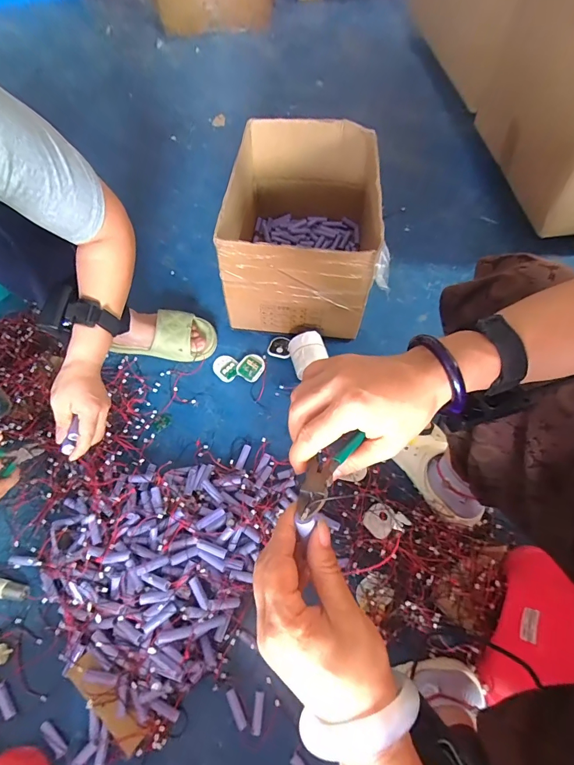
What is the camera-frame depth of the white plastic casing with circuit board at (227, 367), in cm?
81.1
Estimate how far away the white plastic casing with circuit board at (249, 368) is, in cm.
80.9
